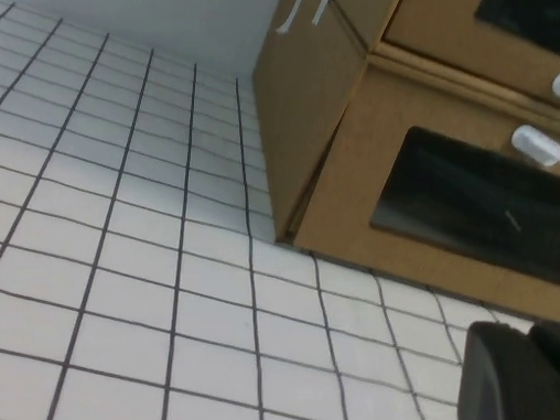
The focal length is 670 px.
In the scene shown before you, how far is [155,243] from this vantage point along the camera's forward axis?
16.02 inches

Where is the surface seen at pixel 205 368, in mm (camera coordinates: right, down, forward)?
(-37, 79, 331)

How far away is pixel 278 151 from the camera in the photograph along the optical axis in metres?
0.538

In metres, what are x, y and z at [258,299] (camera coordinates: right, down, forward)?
(-0.013, 0.054, 0.398)

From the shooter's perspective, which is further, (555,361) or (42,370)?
(42,370)

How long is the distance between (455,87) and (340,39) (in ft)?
0.297

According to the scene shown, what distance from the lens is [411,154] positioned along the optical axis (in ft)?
1.442

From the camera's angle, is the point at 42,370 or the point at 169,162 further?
the point at 169,162

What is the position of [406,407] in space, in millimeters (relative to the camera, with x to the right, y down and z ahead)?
(69, 109, 368)

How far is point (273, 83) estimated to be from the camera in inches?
24.31

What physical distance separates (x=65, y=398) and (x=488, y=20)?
314 mm

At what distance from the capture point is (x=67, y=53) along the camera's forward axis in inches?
24.04

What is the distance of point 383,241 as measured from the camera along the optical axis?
464 mm

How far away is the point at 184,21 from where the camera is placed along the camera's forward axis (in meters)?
0.703

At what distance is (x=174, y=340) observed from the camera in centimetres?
33.9

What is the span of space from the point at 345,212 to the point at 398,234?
42 millimetres

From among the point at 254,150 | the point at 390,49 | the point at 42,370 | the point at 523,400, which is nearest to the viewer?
the point at 523,400

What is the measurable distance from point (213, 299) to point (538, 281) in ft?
0.826

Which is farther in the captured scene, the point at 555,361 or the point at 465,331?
the point at 465,331

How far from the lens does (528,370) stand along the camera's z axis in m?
0.095

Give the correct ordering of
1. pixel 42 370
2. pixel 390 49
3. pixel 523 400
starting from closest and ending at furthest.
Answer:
pixel 523 400 → pixel 42 370 → pixel 390 49

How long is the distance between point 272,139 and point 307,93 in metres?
0.072

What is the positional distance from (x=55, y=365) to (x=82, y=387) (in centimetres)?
1.7
